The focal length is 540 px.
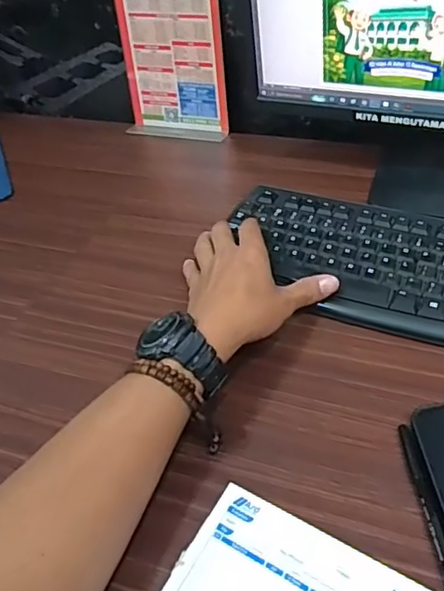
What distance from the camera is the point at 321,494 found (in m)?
0.37

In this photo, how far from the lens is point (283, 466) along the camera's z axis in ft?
1.28

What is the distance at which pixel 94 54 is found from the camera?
788 mm

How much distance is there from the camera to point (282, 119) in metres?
0.75

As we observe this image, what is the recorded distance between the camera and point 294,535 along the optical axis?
358 millimetres

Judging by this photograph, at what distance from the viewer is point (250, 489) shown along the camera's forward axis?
38.2cm

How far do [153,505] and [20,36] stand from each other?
2.419 feet

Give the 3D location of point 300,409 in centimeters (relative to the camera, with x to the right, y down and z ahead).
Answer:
(6.1, 8.5, 42.0)

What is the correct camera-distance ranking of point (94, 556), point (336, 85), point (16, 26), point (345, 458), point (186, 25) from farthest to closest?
point (16, 26)
point (186, 25)
point (336, 85)
point (345, 458)
point (94, 556)

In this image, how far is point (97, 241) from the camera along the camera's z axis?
617mm

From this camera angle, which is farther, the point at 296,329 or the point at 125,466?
the point at 296,329

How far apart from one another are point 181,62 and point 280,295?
0.44m

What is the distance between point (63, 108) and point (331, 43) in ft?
1.70

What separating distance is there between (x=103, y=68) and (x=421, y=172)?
19.93 inches

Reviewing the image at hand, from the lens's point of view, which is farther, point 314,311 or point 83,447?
point 314,311

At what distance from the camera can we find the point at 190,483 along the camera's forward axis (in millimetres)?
395

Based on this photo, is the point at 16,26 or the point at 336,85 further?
the point at 16,26

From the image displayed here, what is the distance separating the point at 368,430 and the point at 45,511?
0.22 metres

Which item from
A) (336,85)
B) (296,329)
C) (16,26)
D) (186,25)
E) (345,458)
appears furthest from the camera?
(16,26)

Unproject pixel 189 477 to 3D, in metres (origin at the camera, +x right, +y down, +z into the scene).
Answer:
(-0.020, 0.124, 0.398)

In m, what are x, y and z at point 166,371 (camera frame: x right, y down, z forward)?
(-0.035, 0.048, 0.372)

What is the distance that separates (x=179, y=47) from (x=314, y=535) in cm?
61.6

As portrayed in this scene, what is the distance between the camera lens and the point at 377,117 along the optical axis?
566 millimetres
